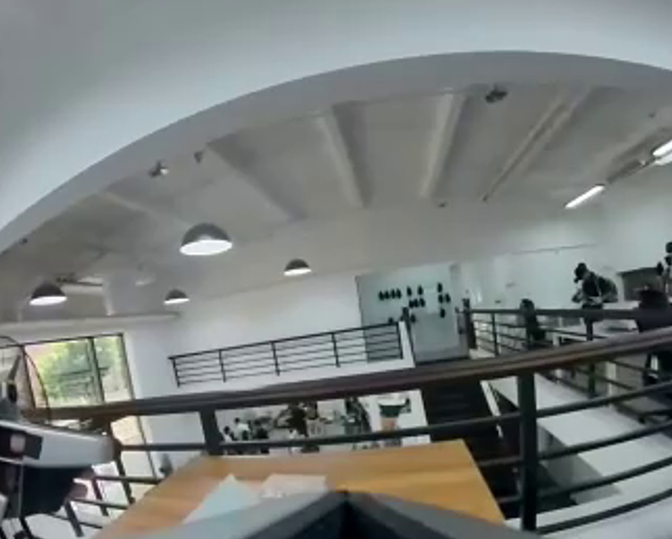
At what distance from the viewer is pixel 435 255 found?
629.9 centimetres

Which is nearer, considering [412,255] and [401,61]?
[401,61]

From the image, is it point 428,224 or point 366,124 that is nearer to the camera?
point 366,124

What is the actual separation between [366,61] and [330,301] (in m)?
5.83

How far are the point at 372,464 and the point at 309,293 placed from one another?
20.005ft

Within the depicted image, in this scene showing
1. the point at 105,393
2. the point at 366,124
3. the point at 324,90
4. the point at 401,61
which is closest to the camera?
the point at 401,61

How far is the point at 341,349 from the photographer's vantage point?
6662 mm

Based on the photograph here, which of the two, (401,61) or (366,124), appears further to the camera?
(366,124)

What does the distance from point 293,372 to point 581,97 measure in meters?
6.82

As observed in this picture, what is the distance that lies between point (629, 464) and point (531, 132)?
424.0 centimetres

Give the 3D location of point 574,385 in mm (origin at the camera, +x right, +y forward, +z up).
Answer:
(2523, 2647, -1107)

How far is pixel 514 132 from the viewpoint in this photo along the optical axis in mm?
4130

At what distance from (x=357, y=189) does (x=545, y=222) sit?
12.649 ft

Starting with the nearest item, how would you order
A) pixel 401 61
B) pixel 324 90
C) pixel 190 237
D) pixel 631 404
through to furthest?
pixel 401 61 → pixel 324 90 → pixel 631 404 → pixel 190 237

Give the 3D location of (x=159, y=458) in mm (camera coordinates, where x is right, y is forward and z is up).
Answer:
(-3821, 5408, -3795)

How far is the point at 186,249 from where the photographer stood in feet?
9.85

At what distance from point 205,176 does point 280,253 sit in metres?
2.70

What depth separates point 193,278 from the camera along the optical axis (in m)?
7.05

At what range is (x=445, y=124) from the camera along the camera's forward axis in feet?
12.88

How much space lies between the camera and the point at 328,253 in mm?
6662

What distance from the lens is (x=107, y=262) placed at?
535.1 centimetres

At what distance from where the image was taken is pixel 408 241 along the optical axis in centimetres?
642.9

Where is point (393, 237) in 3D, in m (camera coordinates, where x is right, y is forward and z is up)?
(1.161, 6.488, 0.679)
